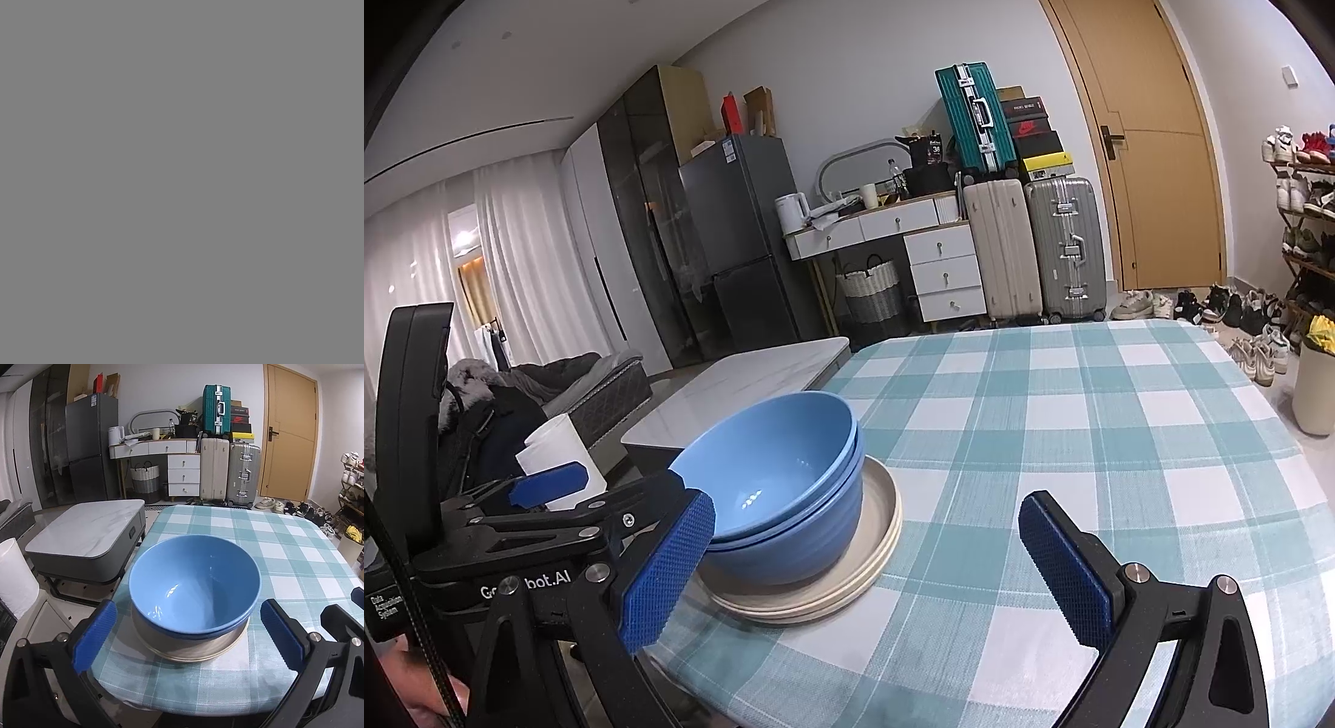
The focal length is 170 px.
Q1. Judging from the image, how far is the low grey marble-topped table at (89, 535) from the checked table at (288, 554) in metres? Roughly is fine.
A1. 0.78

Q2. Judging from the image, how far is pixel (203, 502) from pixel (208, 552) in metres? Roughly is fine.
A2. 1.70

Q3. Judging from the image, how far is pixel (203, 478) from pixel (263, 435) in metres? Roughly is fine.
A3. 1.15

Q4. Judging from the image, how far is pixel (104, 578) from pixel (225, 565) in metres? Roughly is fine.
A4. 0.55

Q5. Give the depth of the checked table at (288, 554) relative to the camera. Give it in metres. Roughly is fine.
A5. 0.43

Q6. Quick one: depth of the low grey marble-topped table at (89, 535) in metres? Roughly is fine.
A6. 0.70

